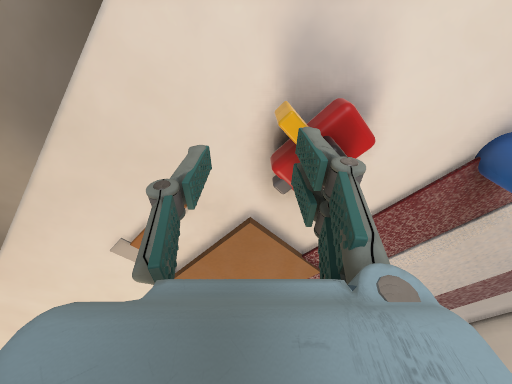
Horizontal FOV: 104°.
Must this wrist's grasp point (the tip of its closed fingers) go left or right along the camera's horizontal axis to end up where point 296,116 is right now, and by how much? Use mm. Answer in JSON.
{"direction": "right", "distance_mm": 38}

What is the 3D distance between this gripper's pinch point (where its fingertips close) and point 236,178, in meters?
0.162

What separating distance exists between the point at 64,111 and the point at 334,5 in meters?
0.310

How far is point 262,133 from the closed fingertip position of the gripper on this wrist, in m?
0.135

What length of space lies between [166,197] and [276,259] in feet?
1.068

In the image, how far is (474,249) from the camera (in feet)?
1.209

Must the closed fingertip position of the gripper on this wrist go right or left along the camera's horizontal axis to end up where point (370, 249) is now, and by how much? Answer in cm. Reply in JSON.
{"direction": "right", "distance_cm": 3.4}

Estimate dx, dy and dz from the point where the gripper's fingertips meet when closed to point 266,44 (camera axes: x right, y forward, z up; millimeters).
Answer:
(13, 69, 132)

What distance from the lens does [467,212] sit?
32.1 centimetres

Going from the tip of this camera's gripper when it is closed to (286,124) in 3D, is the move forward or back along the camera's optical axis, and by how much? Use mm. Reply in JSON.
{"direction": "forward", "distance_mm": 52}

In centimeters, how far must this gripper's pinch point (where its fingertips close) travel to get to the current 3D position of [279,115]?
8.9

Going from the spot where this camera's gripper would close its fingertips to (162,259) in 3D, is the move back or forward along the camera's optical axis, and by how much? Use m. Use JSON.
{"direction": "back", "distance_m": 0.065}

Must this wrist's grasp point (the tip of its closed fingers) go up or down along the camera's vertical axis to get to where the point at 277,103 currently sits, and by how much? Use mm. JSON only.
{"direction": "up", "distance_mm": 87}

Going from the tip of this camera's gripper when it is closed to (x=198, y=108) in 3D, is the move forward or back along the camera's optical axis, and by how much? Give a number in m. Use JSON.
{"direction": "forward", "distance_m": 0.103}

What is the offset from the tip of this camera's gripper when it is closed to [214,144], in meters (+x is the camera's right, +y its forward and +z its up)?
(-0.052, 0.129, 0.047)

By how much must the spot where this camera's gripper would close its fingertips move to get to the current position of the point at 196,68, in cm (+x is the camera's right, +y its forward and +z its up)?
(-6.0, 8.0, 11.5)

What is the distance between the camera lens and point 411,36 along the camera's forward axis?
19.6 centimetres

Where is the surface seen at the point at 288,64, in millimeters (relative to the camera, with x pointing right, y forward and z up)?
(34, 208, 133)

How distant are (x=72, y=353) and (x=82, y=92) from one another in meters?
0.287

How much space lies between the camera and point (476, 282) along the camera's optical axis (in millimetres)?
445
